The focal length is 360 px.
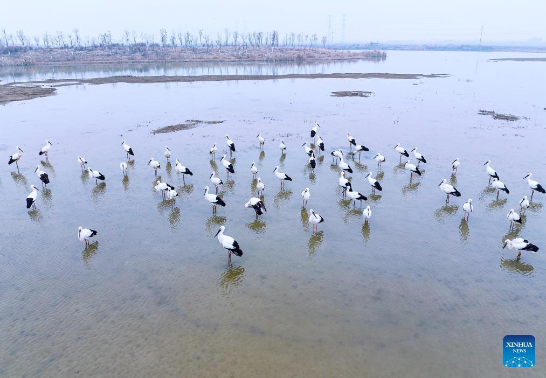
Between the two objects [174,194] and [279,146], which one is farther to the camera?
[279,146]

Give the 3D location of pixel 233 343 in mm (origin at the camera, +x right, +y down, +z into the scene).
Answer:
(-973, 3765, 8875)

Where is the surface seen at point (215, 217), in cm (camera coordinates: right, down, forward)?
(-233, 116, 1486)

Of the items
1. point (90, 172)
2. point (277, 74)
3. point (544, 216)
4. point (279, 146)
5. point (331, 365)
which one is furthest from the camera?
point (277, 74)

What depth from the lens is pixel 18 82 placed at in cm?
5553

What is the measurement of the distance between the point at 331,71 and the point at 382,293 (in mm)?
70332

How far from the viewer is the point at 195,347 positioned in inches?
345

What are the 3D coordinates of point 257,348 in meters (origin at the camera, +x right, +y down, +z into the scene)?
(-0.36, 3.84, 8.73)

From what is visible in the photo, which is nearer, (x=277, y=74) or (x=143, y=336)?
(x=143, y=336)

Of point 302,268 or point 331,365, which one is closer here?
point 331,365

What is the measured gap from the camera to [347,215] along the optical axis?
49.6 feet

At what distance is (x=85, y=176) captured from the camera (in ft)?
61.3

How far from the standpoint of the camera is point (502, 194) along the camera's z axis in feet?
53.8

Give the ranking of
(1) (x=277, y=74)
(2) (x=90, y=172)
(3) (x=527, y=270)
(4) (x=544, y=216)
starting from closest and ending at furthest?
(3) (x=527, y=270) → (4) (x=544, y=216) → (2) (x=90, y=172) → (1) (x=277, y=74)

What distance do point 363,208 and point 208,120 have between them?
61.4ft

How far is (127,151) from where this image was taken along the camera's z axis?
21.0 m

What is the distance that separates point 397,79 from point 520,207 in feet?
159

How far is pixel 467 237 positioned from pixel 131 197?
13.9m

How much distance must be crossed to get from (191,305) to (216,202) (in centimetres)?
553

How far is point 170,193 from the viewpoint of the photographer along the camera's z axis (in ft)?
50.9

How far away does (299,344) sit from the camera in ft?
28.9

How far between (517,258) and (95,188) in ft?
57.1

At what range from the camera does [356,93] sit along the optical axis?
4394 cm
